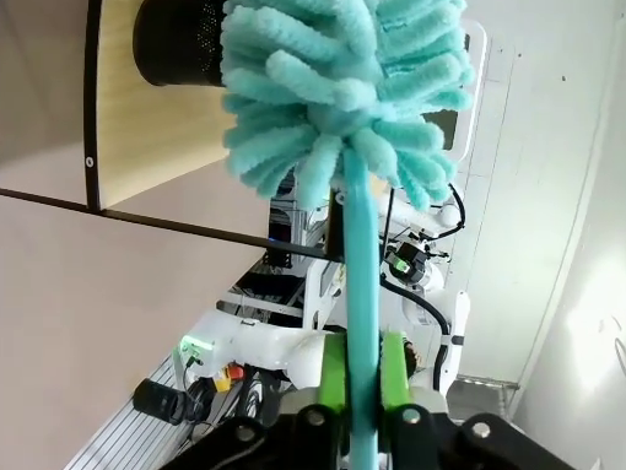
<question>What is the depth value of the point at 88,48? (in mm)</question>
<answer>255</answer>
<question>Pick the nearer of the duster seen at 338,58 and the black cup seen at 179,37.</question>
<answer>duster</answer>
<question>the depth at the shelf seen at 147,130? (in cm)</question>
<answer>33.3</answer>
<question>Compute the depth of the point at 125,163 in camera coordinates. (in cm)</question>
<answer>31.3</answer>
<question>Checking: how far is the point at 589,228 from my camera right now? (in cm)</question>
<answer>312.8</answer>
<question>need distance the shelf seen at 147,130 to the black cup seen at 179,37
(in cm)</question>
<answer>8.7</answer>
